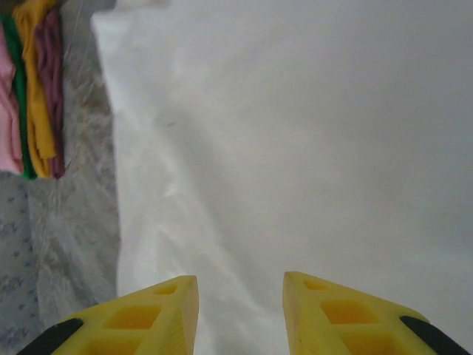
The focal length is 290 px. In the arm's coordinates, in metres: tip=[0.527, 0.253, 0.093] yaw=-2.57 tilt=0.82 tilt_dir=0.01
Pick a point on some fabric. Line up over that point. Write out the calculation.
Fabric: at (13, 44)
Spot straight below the gripper: (334, 241)
Error right in the image ~ -0.364 m
Error up in the image ~ 0.187 m
Image right, in the arm's axes = (cos(yaw), sin(yaw)) = (cos(-2.57), sin(-2.57)) = (-0.841, -0.541)
Image up, in the arm's axes = (-sin(yaw), cos(yaw)) = (0.541, -0.841)
Move = error right * image right + error up * image up = -0.364 * (-0.841, -0.541) + 0.187 * (0.541, -0.841) = (0.407, 0.040) m
Goal = tip + move = (0.527, 0.253) + (0.407, 0.040) = (0.934, 0.293) m
Distance to move = sqrt(0.407**2 + 0.040**2) = 0.409 m
Lined up to begin with (within 0.02 m)? 0.409 >= 0.02, so no
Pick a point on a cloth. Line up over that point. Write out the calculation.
Cloth: at (48, 40)
Spot straight below the gripper: (334, 241)
Error right in the image ~ -0.341 m
Error up in the image ~ 0.193 m
Image right, in the arm's axes = (cos(yaw), sin(yaw)) = (cos(-2.57), sin(-2.57)) = (-0.841, -0.541)
Image up, in the arm's axes = (-sin(yaw), cos(yaw)) = (0.541, -0.841)
Move = error right * image right + error up * image up = -0.341 * (-0.841, -0.541) + 0.193 * (0.541, -0.841) = (0.391, 0.022) m
Goal = tip + move = (0.527, 0.253) + (0.391, 0.022) = (0.918, 0.275) m
Distance to move = sqrt(0.391**2 + 0.022**2) = 0.392 m
Lined up to begin with (within 0.02 m)? 0.392 >= 0.02, so no
